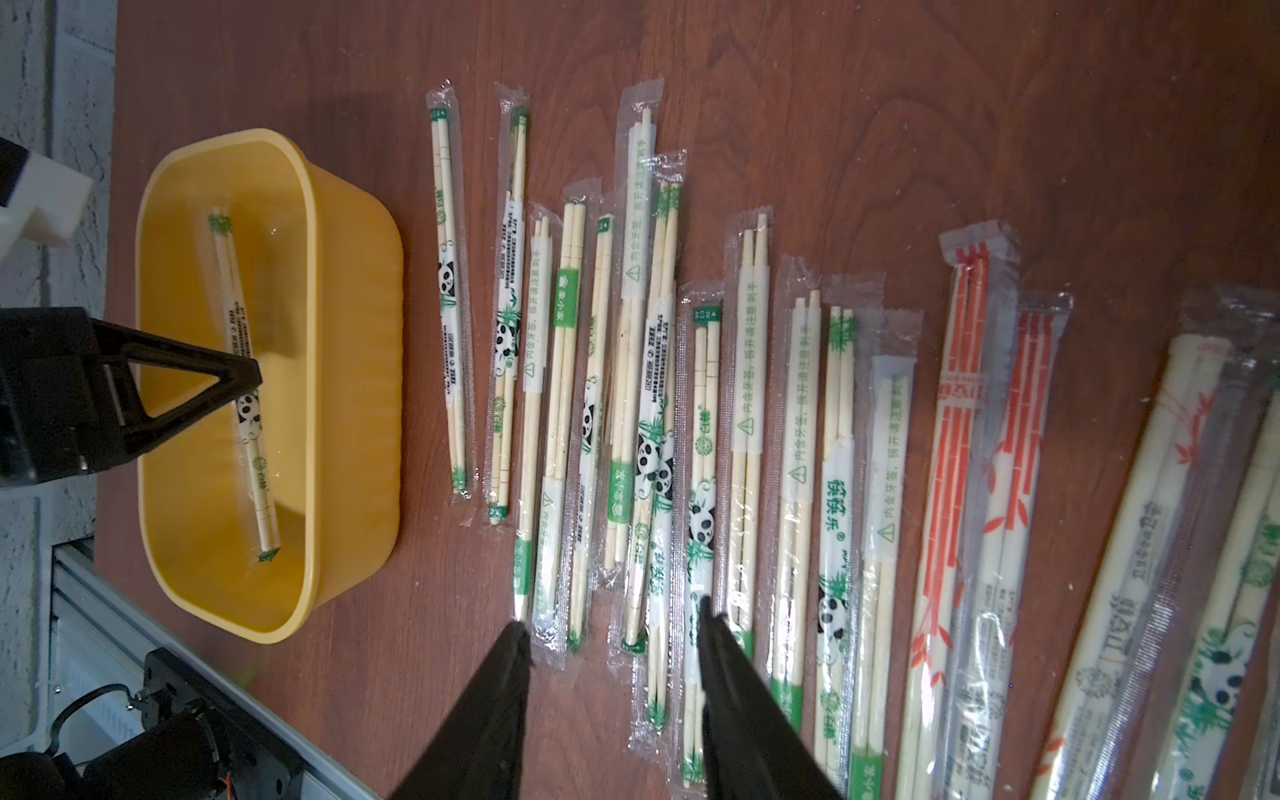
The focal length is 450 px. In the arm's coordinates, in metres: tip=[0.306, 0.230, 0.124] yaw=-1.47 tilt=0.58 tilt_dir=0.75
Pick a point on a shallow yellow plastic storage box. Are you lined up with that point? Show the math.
Shallow yellow plastic storage box: pixel (317, 240)
Going straight down, the gripper lands at: (717, 517)
Gap right in the picture ≈ -0.170 m
Gap up in the picture ≈ 0.114 m
Picture right, in the arm's axes = (cos(yaw), sin(yaw)) = (cos(-1.47), sin(-1.47)) = (0.101, -0.995)
Picture up, in the arm's axes = (-sin(yaw), cos(yaw)) = (0.995, 0.101)
Move = gap right * picture right + gap up * picture up = -0.170 * (0.101, -0.995) + 0.114 * (0.995, 0.101) = (0.096, 0.181) m
Goal = tip + move = (0.306, 0.230) + (0.096, 0.181) = (0.402, 0.411) m
Distance to move = sqrt(0.096^2 + 0.181^2) = 0.205 m
Lined up (within 0.02 m)? 0.205 >= 0.02, so no
